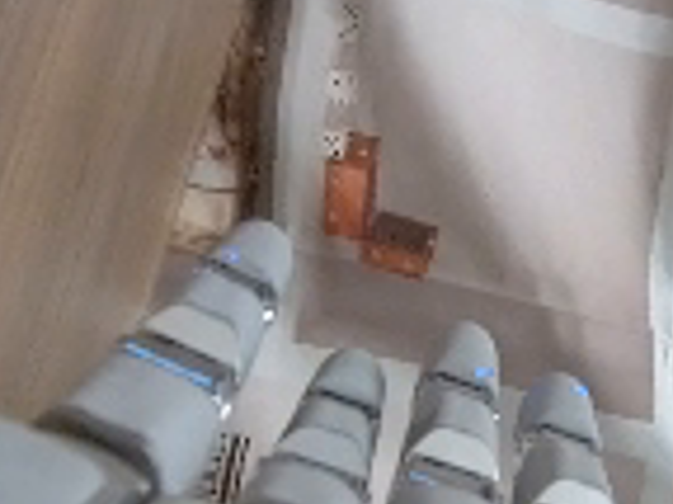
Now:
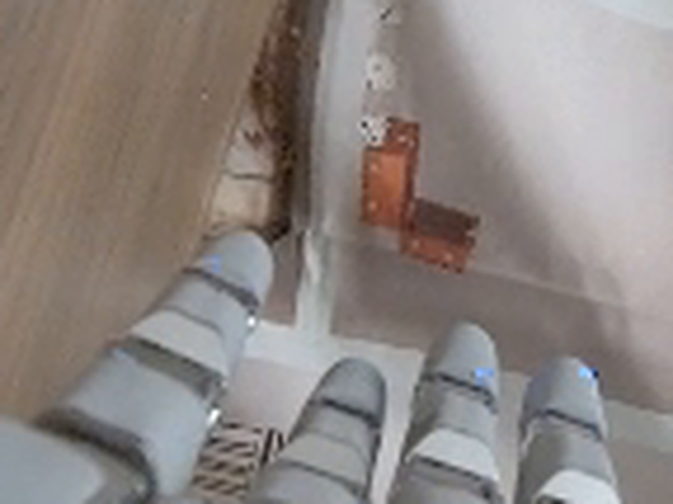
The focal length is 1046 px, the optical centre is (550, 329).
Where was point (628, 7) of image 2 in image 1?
[580, 23]
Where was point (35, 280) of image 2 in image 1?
[3, 292]
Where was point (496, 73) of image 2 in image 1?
[453, 88]
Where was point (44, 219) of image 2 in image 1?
[12, 234]
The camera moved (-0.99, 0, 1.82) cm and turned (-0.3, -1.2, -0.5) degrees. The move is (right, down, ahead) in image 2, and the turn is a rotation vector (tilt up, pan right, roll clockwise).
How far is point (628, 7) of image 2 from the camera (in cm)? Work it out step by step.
In image 1: (580, 23)
Lens distortion: small, but non-square pixels can throw off triangulation
Depth ≈ 50.4 cm
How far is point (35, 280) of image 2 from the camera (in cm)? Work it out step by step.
In image 1: (3, 292)
Lens distortion: small
With the camera's turn undone = (3, 292) rotated by (0.3, 1.2, 0.5) degrees = (31, 282)
Shift in x = 31 - 35 = -4 px, too small to triangulate
Depth ≈ 30.1 cm
